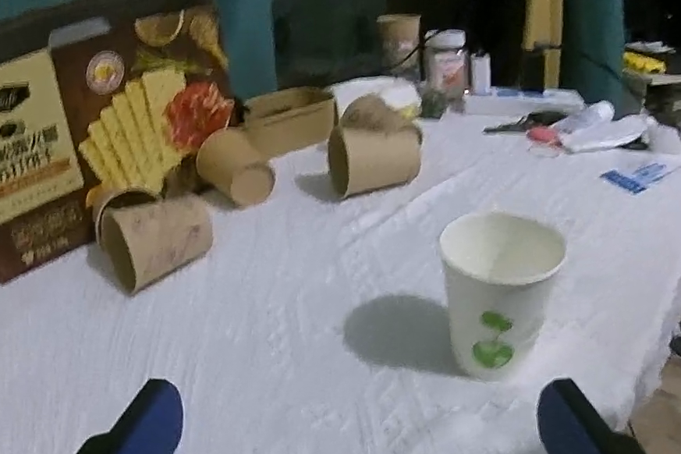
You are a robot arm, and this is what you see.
Question: In terms of distance to the camera, which is greater: the cracker box or the white paper cup at x=500, y=259?
[A] the white paper cup [B] the cracker box
Answer: [B]

Question: How long is the white paper cup at x=500, y=259?
[A] 0.099 meters [B] 0.177 meters
Answer: [A]

